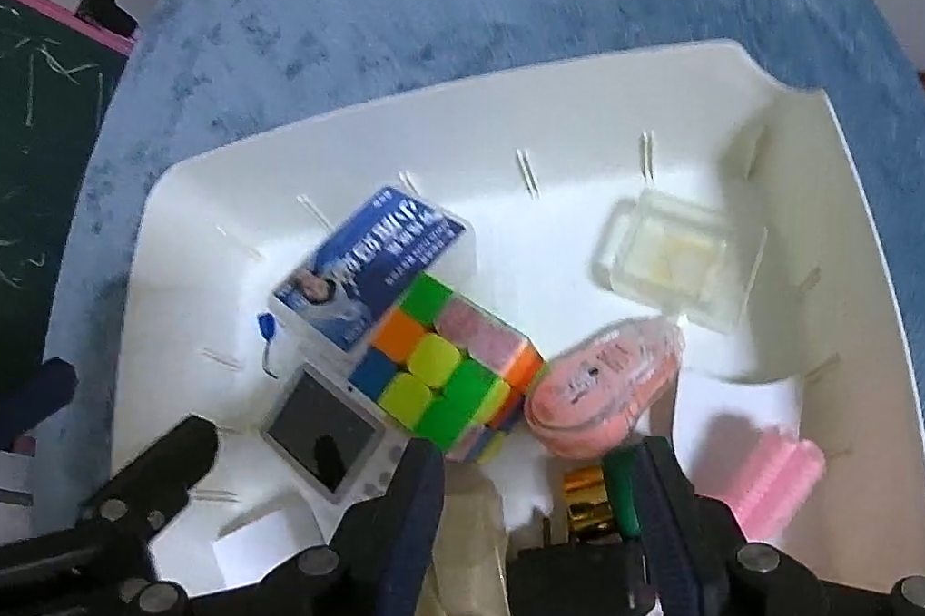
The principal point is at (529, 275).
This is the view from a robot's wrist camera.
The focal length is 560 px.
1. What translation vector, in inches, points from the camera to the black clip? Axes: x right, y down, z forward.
(0.5, 3.9, 7.1)
